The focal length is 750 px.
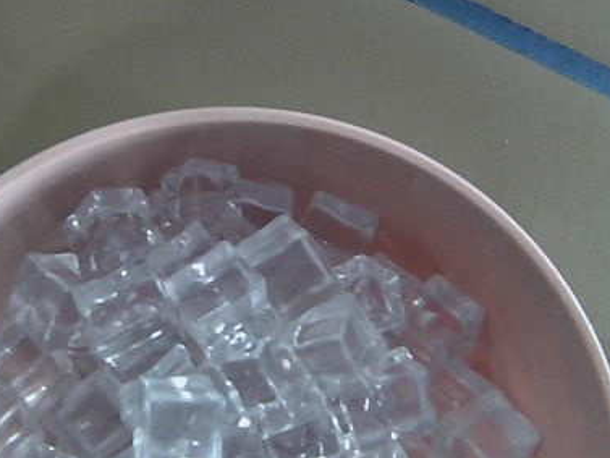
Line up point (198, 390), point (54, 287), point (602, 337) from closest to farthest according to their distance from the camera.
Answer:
point (198, 390), point (54, 287), point (602, 337)

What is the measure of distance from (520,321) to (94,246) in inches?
4.95

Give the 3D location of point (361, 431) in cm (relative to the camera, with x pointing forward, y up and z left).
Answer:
(22.3, -5.9, -1.6)

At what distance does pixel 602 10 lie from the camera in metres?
0.291

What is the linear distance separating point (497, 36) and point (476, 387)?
131mm

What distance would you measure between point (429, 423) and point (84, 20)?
0.598ft

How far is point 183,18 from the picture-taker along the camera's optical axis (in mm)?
271

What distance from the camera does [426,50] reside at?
0.931ft

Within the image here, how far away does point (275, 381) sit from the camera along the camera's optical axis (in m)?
0.212

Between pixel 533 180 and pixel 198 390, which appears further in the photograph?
pixel 533 180

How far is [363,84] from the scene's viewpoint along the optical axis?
0.282m

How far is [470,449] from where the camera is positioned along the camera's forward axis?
0.234 metres

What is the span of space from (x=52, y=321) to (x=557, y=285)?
0.464ft

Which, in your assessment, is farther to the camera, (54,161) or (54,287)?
(54,287)

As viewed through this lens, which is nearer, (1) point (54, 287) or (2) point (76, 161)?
(2) point (76, 161)

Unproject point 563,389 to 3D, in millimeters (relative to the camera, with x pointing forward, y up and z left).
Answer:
(212, -43, -70)

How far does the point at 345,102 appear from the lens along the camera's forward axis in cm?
28.1

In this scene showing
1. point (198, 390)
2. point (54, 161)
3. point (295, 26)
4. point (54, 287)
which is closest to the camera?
point (54, 161)

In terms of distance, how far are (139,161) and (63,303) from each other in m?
0.051

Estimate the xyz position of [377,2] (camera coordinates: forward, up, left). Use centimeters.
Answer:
(28.0, 8.5, -2.7)

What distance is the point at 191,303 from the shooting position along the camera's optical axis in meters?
0.205

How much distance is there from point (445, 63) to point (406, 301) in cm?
10.0

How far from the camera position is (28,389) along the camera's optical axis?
0.225 m
